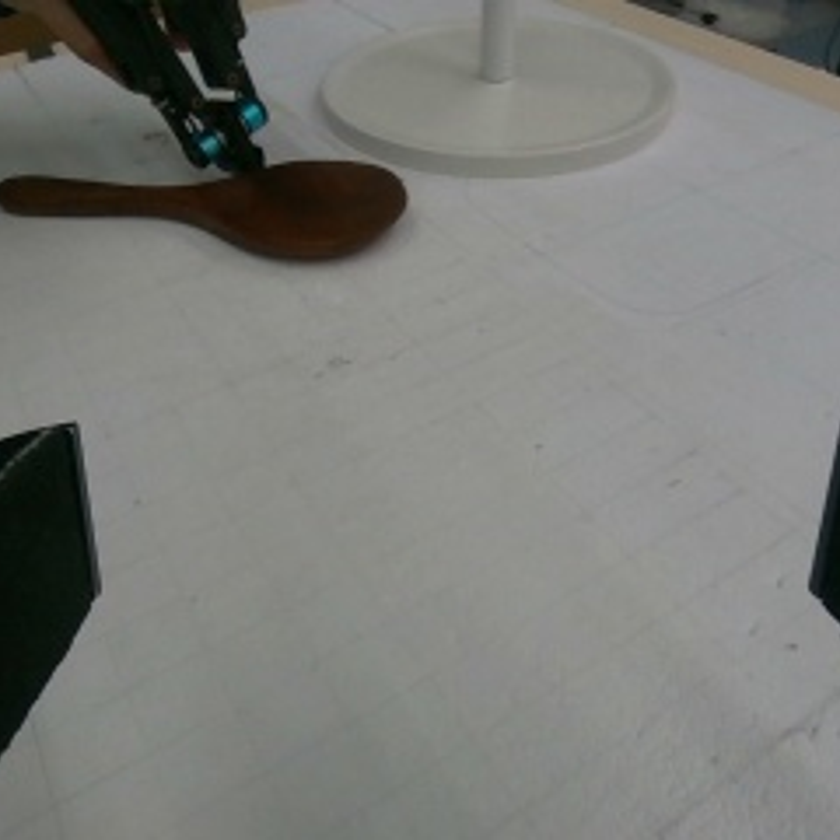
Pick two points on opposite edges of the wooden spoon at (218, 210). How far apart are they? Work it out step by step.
True size ≈ 20.2 cm
Edge pixels: (8, 210), (400, 210)
Size in pixels = 400 - 8 = 392 px
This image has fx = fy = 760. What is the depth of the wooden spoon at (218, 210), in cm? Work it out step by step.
Distance = focal length * true size / size in pixels = 760 * 20.2 / 392 = 39.2 cm
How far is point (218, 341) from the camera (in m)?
0.306
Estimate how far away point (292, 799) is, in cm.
18.1
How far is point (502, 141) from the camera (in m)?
0.394
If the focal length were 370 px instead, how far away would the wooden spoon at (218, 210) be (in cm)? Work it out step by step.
Distance = focal length * true size / size in pixels = 370 * 20.2 / 392 = 19.1 cm
